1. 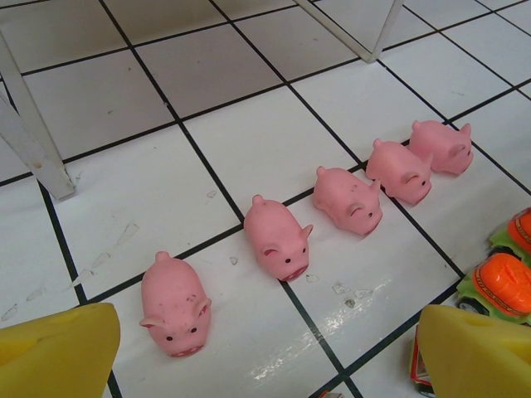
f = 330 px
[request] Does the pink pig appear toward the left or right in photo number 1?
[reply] Left.
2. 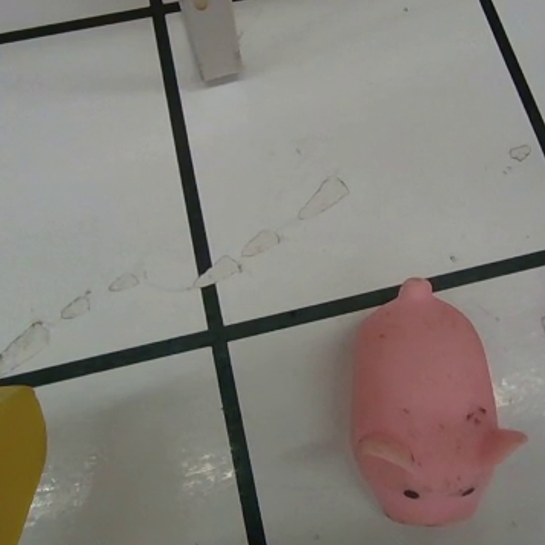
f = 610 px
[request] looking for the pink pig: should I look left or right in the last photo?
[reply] Right.
